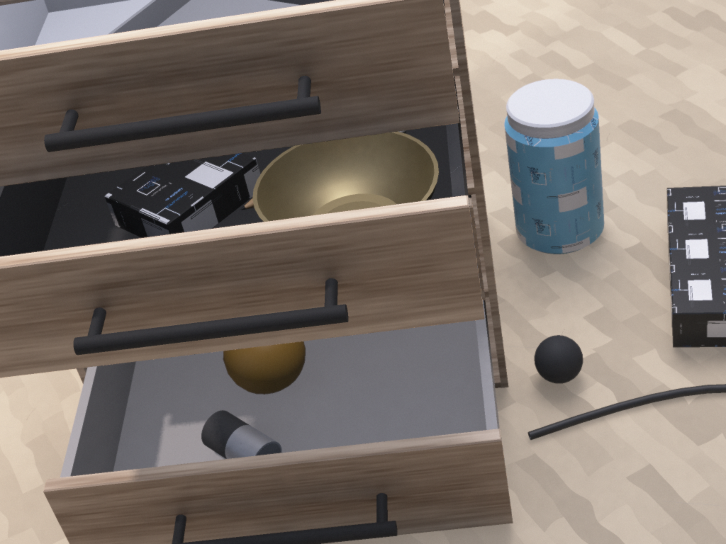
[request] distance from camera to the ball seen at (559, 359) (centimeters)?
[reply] 99.8 cm from the camera.
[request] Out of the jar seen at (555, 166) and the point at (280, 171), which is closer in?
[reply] The point at (280, 171) is closest.
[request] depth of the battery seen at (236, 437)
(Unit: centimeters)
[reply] Roughly 98.0 cm.
